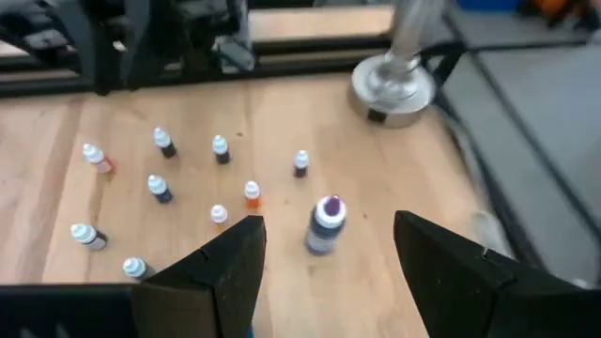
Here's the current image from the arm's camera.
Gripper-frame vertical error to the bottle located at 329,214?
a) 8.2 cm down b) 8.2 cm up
a)
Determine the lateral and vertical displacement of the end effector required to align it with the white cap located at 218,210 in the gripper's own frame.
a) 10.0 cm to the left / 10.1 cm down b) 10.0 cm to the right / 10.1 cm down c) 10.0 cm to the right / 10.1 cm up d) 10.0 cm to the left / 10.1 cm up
a)
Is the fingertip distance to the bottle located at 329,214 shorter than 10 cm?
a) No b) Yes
a)
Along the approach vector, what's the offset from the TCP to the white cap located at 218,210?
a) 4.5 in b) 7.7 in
b)
